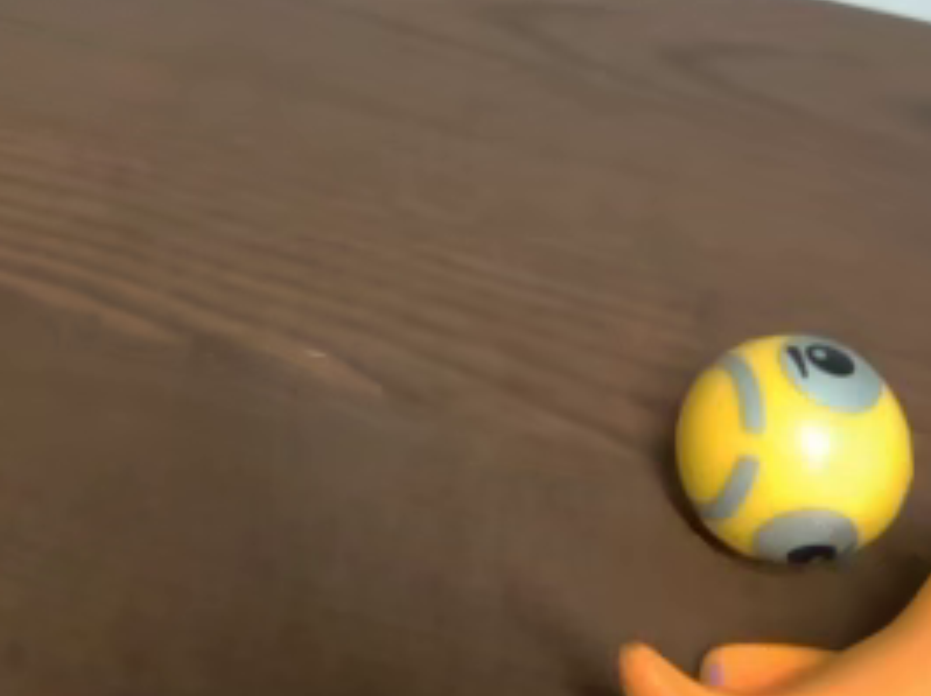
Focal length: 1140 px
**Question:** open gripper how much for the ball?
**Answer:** 5.6 cm

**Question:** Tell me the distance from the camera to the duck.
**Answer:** 21.2 cm

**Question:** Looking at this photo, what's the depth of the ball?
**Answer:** 27.2 cm

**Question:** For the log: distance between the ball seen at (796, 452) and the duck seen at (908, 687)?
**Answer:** 6.7 cm

